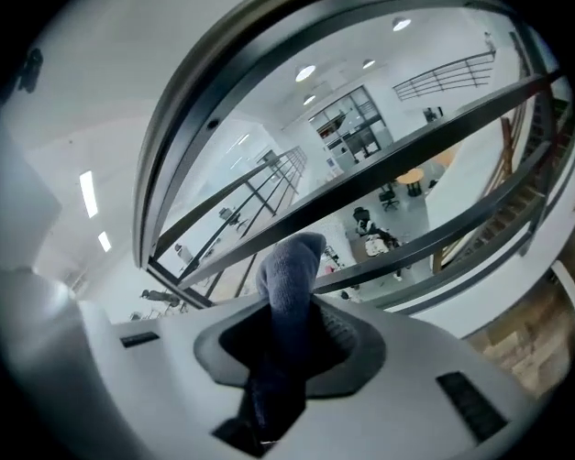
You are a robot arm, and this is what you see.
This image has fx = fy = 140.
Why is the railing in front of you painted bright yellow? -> The railing isn't bright yellow; it's dark, close to black.
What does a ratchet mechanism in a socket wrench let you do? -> It lets you keep turning a fastener in one direction without taking the wrench off between strokes.
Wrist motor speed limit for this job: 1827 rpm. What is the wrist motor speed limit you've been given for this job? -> 1827 rpm.
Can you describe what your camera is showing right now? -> A fisheye view past a pale gripper body with a dark bluish-grey piece in the middle, looking through a railing into a bright white room with ceiling lights, a round table and some furniture below.
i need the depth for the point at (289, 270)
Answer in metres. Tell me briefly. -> Estimated at 0.11 m.
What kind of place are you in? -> I'm indoors, on an upper level overlooking a bright, white-walled room.
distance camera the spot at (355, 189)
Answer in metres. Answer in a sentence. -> The camera is 0.18 m from the spot at (355, 189).
